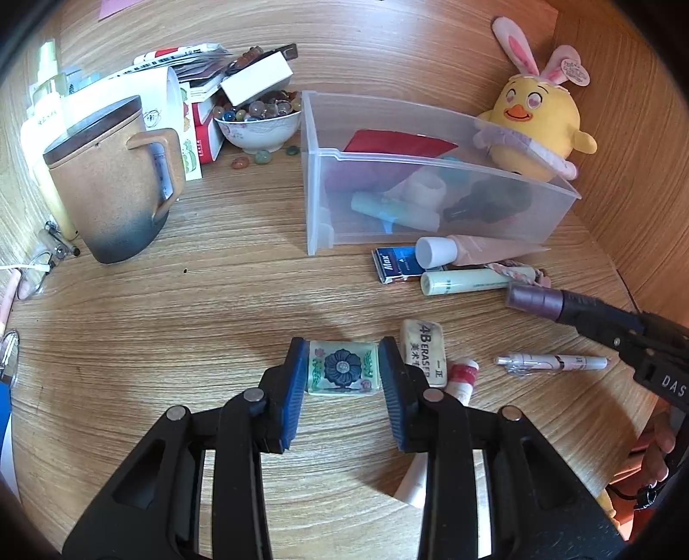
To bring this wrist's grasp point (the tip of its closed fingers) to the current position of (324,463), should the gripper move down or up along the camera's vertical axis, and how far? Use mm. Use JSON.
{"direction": "down", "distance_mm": 53}

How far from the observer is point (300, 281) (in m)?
0.168

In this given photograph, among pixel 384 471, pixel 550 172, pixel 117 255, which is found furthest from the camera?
pixel 550 172

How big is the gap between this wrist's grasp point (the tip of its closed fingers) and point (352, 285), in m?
0.050

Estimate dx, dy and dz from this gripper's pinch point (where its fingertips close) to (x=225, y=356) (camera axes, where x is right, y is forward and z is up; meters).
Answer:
(-0.066, 0.001, -0.008)

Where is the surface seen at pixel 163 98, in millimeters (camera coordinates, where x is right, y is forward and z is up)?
(-141, 133, 141)

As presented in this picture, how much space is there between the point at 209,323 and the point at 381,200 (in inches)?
5.08

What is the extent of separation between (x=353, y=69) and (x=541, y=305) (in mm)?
347

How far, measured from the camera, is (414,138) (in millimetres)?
118

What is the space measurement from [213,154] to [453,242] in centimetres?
25.2

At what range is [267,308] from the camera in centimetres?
15.3

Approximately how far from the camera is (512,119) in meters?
0.261

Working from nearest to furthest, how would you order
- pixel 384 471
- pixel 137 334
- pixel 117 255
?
pixel 384 471
pixel 137 334
pixel 117 255

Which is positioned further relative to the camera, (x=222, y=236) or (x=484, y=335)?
(x=222, y=236)

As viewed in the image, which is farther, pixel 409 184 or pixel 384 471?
pixel 409 184

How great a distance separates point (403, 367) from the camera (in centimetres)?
9.5

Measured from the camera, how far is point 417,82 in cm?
29.6

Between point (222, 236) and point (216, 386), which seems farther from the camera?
point (222, 236)

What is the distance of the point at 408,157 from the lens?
0.133 meters

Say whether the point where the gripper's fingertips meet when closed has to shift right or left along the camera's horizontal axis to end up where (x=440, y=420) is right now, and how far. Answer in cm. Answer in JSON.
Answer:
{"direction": "right", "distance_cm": 2.8}

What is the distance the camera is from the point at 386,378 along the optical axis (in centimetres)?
10.1

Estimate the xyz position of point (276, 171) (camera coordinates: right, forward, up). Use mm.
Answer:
(-70, 251, 110)

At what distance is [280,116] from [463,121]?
0.215 meters

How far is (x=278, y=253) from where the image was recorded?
0.181 meters

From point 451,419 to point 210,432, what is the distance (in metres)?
0.073

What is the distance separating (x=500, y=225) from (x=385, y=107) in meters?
0.171

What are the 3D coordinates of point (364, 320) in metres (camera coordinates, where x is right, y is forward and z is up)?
(0.012, 0.155, -0.025)
